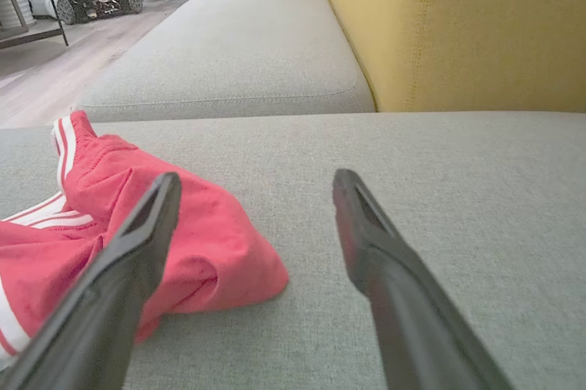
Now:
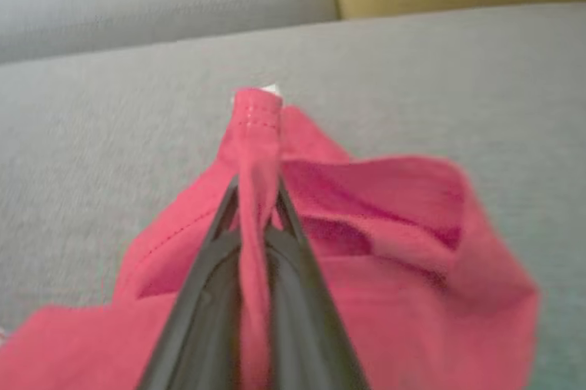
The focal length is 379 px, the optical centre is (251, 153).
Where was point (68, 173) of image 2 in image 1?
[224, 170]
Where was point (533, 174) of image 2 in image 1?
[491, 187]
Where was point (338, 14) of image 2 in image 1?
[376, 110]
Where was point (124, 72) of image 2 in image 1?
[244, 127]
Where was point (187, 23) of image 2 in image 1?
[269, 108]
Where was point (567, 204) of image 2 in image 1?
[508, 200]
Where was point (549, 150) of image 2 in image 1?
[502, 177]
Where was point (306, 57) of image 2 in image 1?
[360, 126]
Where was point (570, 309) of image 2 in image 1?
[503, 239]
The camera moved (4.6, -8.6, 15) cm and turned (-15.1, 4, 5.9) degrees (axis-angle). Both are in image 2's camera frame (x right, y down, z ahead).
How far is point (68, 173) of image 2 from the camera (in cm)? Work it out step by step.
Match in image 1: (224, 170)
Lens distortion: small
With the camera's turn undone = (224, 170) rotated by (15.1, -4, -5.9) degrees = (193, 73)
Shift in x = 193 - 68 = 125 px
Pixels from centre = 193 - 251 = -58 px
Depth = (focal length · move right - pixels from centre · move ahead) / shift = (379 · 4.6 - (-58) · 15) / 125 = (1743.4 - (-870)) / 125 = 2613.4 / 125 = 20.9 cm
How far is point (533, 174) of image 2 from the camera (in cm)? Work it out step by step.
Match in image 1: (491, 187)
Lens distortion: small
With the camera's turn undone = (491, 187) rotated by (15.1, -4, -5.9) degrees = (457, 64)
Shift in y = 64 - 174 = -110 px
Pixels from centre = 64 - 153 = -89 px
Depth = (focal length · move down - pixels from centre · move ahead) / shift = (379 · (-8.6) - (-89) · 15) / (-110) = (-3259.4 - (-1335)) / (-110) = -1924.4 / (-110) = 17.5 cm
